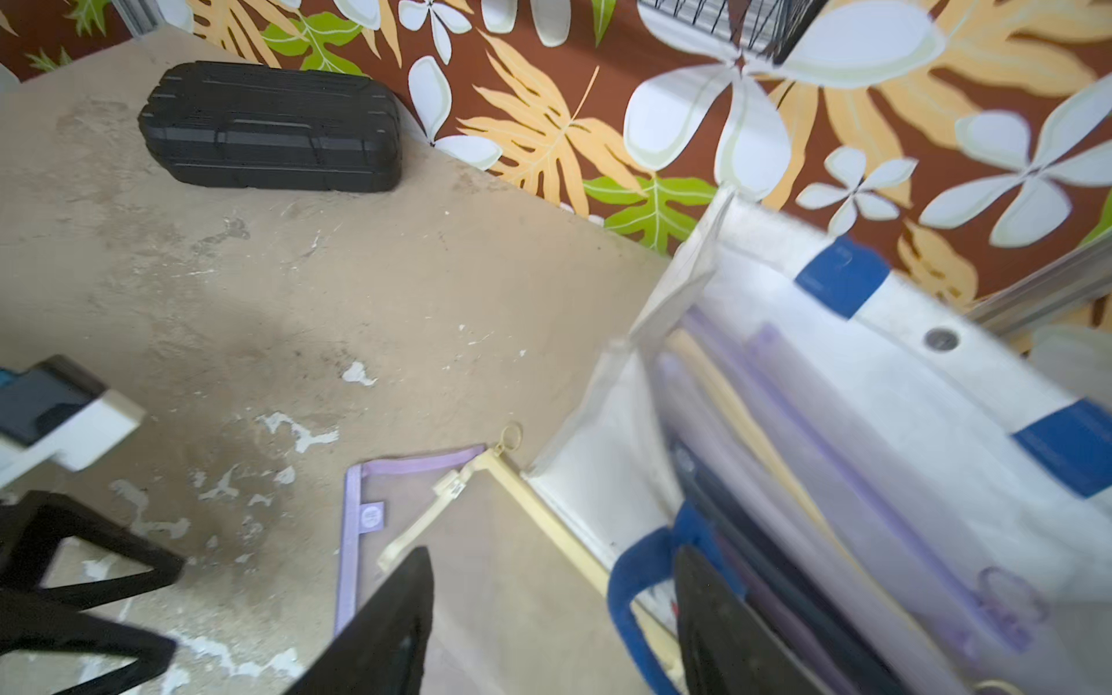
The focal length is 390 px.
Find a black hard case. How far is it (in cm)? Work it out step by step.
Position in the image: (237, 124)
Edges: (267, 188), (272, 68)
Apparent span = √((272 − 267)² + (188 − 68)²) = 120 px
Real span ≈ 13.6 cm
Distance = focal length × real span / apparent span = 390 × 13.6 / 120 = 44.2 cm
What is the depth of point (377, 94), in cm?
47.9
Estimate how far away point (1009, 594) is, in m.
0.18
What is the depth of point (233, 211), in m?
0.44
